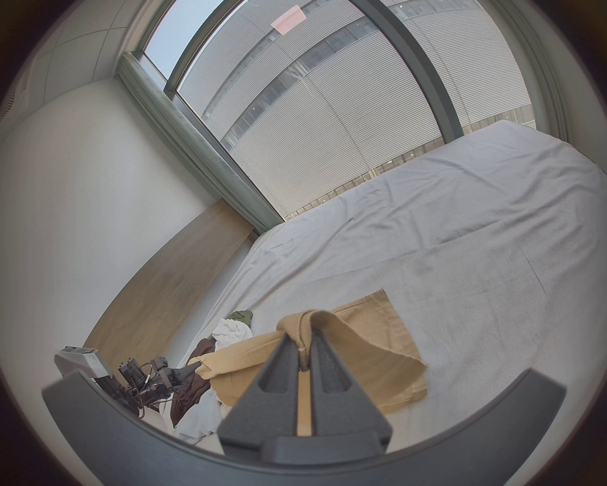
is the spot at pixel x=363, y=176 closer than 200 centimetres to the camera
yes

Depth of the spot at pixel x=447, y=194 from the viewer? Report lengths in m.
~0.398 metres

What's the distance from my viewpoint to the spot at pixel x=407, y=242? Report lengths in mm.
~391 millimetres

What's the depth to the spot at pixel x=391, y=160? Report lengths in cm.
~90.0 centimetres

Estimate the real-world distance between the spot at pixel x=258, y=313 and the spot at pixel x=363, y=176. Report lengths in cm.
~101.4 centimetres

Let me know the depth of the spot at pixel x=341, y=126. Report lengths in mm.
~877 millimetres

